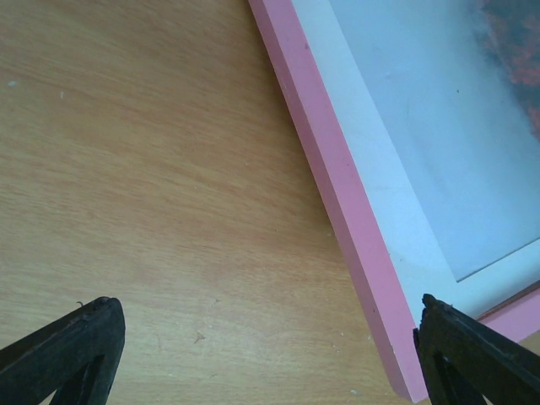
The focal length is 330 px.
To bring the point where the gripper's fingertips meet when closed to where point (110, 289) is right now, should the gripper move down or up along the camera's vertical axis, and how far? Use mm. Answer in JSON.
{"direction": "down", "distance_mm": 29}

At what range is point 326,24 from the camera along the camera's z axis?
259 millimetres

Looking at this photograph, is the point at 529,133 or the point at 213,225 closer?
the point at 213,225

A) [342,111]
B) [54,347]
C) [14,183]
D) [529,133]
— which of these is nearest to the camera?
[54,347]

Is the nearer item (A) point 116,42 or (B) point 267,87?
(A) point 116,42

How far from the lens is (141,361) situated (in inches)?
9.47

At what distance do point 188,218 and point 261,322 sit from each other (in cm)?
10.8

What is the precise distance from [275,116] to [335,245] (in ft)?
0.411

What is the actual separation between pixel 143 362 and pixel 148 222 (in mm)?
104

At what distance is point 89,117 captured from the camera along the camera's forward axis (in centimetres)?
21.5

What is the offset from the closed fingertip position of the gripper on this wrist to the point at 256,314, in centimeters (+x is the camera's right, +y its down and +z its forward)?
(-1.0, 6.1, 17.8)

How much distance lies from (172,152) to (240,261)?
0.099 metres

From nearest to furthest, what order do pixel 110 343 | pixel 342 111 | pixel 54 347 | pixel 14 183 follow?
1. pixel 54 347
2. pixel 110 343
3. pixel 14 183
4. pixel 342 111

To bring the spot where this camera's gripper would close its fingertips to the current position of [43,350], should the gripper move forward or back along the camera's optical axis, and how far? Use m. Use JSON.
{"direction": "back", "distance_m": 0.032}

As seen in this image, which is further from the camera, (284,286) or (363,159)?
(284,286)

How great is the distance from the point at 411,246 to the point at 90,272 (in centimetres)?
23.5

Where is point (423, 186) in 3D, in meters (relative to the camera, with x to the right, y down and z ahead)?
(0.125, -0.011, 0.263)

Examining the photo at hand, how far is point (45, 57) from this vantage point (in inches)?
7.99

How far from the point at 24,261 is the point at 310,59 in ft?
0.721

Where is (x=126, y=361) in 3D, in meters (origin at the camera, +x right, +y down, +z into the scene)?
(-0.102, 0.116, 0.236)

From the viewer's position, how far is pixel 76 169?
0.704ft

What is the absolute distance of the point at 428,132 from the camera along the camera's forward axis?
26.9cm

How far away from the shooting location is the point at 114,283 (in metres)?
0.229

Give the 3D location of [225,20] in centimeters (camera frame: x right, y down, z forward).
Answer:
(-3.1, -13.4, 24.4)

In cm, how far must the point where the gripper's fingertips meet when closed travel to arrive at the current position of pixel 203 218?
16.3

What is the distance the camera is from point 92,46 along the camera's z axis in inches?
8.36

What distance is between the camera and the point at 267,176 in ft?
0.878
